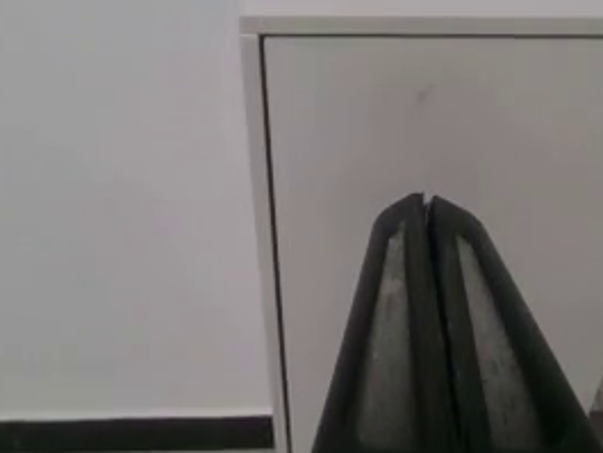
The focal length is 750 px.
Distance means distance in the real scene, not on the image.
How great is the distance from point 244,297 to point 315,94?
53.3cm

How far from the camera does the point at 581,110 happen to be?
425 mm

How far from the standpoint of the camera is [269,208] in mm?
458

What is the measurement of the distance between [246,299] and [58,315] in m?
0.23

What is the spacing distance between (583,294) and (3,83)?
56.9 cm

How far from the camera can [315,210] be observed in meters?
0.47

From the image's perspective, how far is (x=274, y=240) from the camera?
0.48 meters

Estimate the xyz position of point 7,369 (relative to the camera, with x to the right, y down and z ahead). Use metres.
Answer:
(-0.382, 0.188, 1.009)

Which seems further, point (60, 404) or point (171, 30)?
point (60, 404)

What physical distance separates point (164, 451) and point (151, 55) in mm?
620

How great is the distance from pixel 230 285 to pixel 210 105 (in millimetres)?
243

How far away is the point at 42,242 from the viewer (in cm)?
87.1

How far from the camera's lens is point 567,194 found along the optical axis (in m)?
0.46

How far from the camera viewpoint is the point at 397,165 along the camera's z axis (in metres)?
0.45

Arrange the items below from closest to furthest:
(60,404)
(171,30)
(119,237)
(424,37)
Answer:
(424,37)
(171,30)
(119,237)
(60,404)

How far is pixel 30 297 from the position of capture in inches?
36.49

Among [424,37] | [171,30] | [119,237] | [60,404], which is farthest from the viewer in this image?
[60,404]

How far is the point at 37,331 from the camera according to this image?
96.5cm

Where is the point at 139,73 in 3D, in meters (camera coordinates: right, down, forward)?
(-0.153, -0.145, 0.737)

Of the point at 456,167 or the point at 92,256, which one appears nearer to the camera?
the point at 456,167

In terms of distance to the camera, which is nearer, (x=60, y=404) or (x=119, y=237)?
(x=119, y=237)

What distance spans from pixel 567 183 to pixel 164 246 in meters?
0.53

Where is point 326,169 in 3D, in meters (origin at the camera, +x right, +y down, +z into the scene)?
(0.015, -0.034, 0.447)
